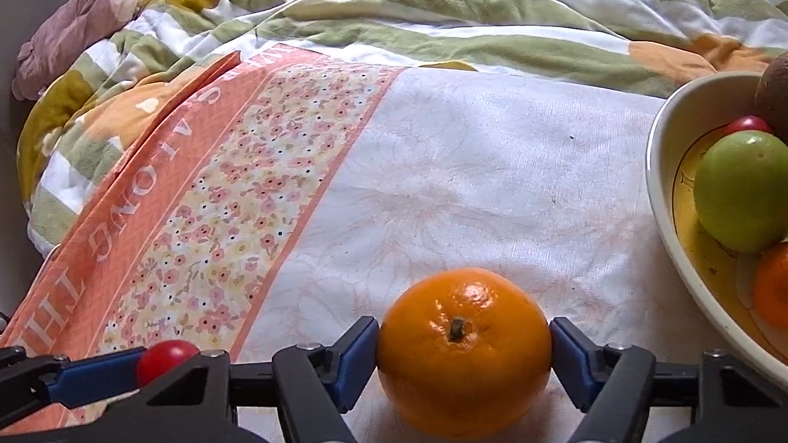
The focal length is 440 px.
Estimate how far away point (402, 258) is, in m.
0.21
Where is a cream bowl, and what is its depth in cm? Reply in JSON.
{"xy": [661, 189], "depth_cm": 17.1}
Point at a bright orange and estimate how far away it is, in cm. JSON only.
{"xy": [463, 351], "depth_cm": 11.5}
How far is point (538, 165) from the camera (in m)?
0.23
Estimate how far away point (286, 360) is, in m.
0.09
